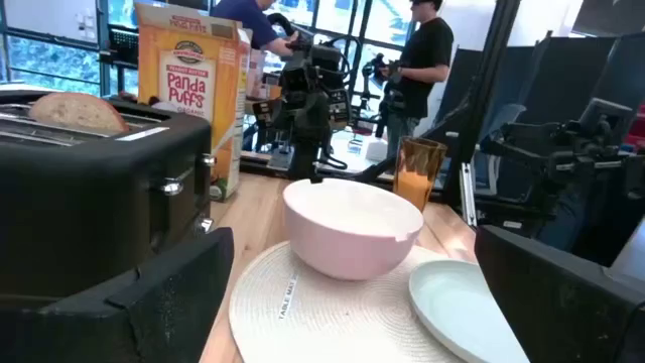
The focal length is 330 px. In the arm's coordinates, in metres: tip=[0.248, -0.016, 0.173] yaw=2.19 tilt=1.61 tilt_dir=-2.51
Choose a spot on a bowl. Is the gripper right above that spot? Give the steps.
Bowl: pixel (337, 245)
Where the gripper would land: below the image
Error right in the image ~ 0.022 m
Error up in the image ~ 0.217 m
Image right, in the arm's axes = (cos(yaw), sin(yaw)) = (cos(2.19), sin(2.19)) = (-0.580, 0.814)
Image up, in the arm's axes = (-sin(yaw), cos(yaw)) = (-0.814, -0.580)
Move = error right * image right + error up * image up = 0.022 * (-0.580, 0.814) + 0.217 * (-0.814, -0.580) = (-0.189, -0.108) m
Goal = tip + move = (0.248, -0.016) + (-0.189, -0.108) = (0.059, -0.124) m
Distance to move = sqrt((-0.189)**2 + (-0.108)**2) = 0.218 m
Lined up (within 0.02 m)? 0.218 >= 0.02, so no
